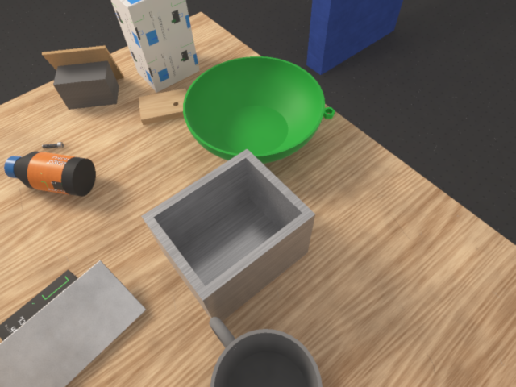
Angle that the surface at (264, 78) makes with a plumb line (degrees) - 40°
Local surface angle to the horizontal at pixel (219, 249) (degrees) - 0°
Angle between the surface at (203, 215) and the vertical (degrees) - 0°
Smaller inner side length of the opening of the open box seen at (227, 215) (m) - 0.09 m
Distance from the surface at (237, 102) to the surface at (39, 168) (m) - 0.29 m
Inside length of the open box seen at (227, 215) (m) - 0.12 m
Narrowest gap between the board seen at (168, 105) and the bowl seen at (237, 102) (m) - 0.03 m
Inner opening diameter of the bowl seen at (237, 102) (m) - 0.19 m
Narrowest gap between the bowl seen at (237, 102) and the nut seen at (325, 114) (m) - 0.03 m
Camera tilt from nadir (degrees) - 33°
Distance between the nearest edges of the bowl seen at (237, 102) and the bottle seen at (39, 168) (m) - 0.14 m
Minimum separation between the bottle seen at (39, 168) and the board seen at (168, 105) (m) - 0.10 m
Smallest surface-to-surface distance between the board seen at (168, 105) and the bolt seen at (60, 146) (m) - 0.12 m
